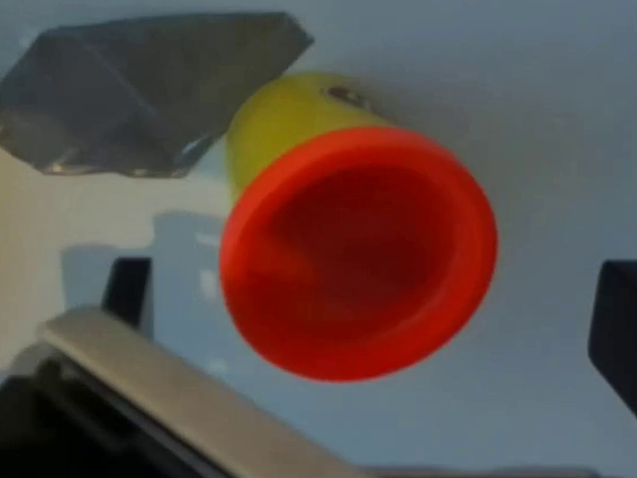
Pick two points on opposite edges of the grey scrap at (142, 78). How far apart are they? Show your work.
Real span ≈ 3.9 cm
Opposite edges: (142, 16), (142, 178)
Span in the image = 178 − 16 = 162 px
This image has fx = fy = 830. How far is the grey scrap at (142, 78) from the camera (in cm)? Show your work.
Depth = focal length × real span ÷ span in the image = 830 × 3.9 ÷ 162 = 20.0 cm
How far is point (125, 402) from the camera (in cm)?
10.1
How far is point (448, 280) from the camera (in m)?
0.15
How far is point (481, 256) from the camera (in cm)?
14.7
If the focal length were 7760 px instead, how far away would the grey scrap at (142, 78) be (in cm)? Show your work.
Depth = focal length × real span ÷ span in the image = 7760 × 3.9 ÷ 162 = 186.8 cm
